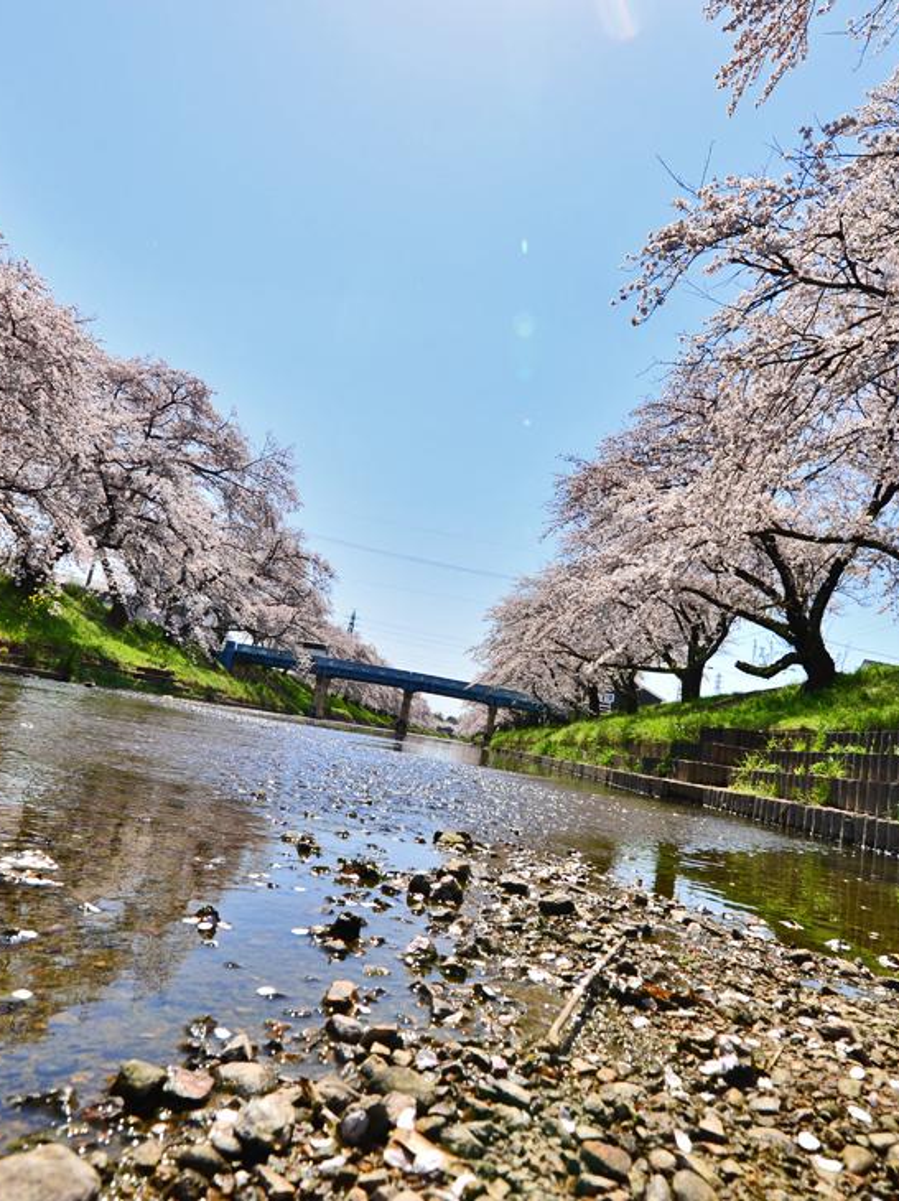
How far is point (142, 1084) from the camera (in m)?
1.905
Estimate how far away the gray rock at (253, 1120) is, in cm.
183.8
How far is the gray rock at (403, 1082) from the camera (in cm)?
218.6
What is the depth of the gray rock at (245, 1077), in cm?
206.4
